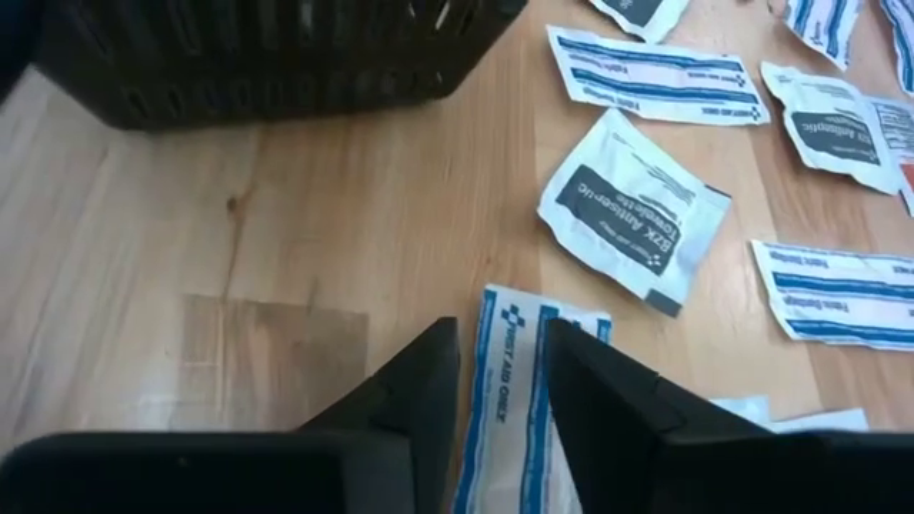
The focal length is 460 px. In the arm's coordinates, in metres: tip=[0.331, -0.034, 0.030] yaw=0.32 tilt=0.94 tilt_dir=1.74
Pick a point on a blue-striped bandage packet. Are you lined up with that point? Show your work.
Blue-striped bandage packet: at (509, 414)
Going straight down, the gripper lands at: (498, 348)
Error right in the picture ~ 0.004 m
Error up in the picture ~ -0.015 m
Picture right, in the arm's axes = (cos(yaw), sin(yaw)) = (cos(0.32), sin(0.32)) = (0.949, 0.315)
Picture up, in the arm's axes = (-sin(yaw), cos(yaw)) = (-0.315, 0.949)
Move = error right * picture right + error up * picture up = 0.004 * (0.949, 0.315) + (-0.015) * (-0.315, 0.949) = (0.009, -0.013) m
New position = tip + move = (0.331, -0.034) + (0.009, -0.013) = (0.340, -0.047) m
Length of the move = sqrt(0.009**2 + (-0.013)**2) = 0.016 m
Lined up (within 0.02 m)? 0.016 < 0.02, so yes
